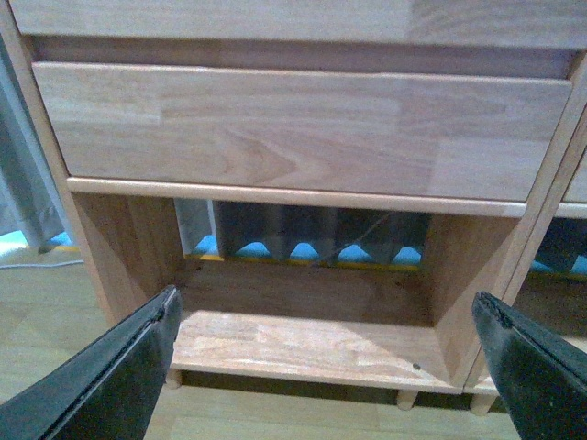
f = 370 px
The Euclidean distance from point 378,94 to the grey curtain at 17,182 measures 100.5 cm.
Point 249,88 and point 345,180 are 14.3 cm apart.
Out of point 325,302 and point 46,145, the one further from the camera is point 325,302.
